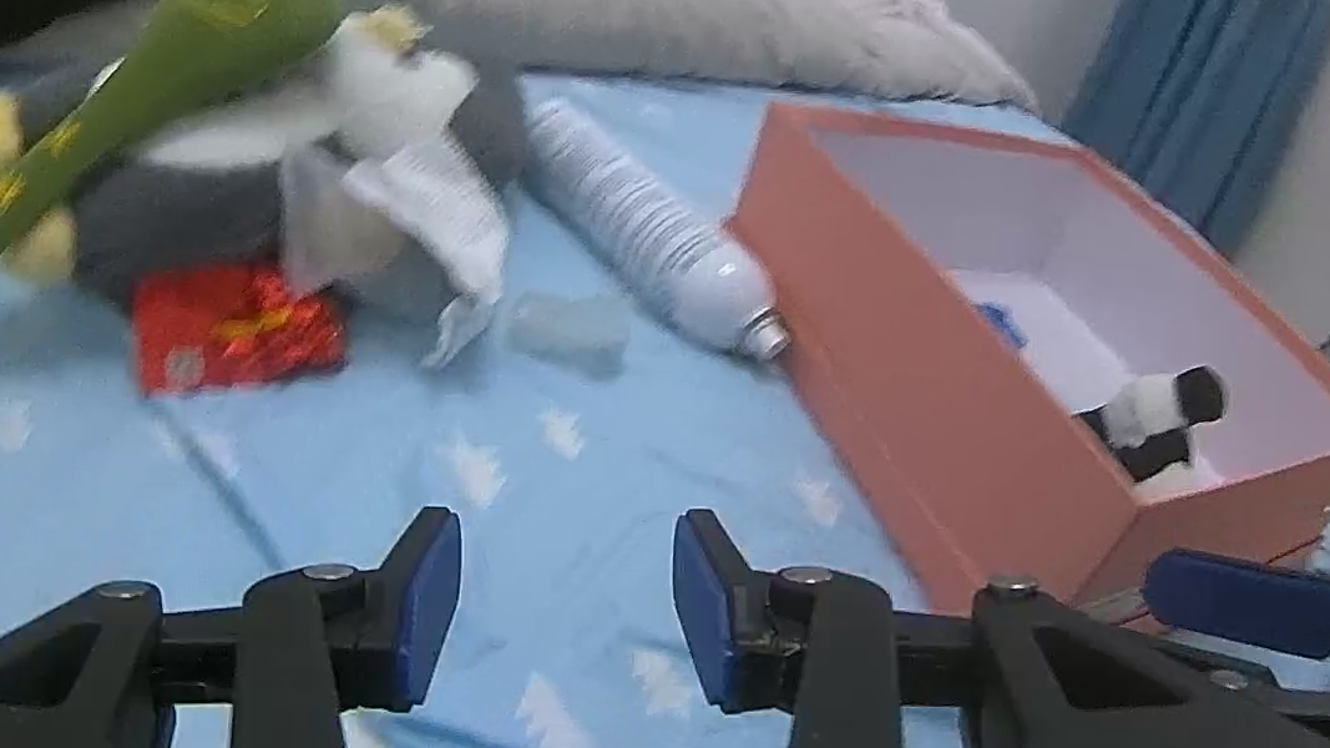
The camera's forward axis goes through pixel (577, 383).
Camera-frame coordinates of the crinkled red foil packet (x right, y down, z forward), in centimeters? (-15.4, 0.7, 41.4)
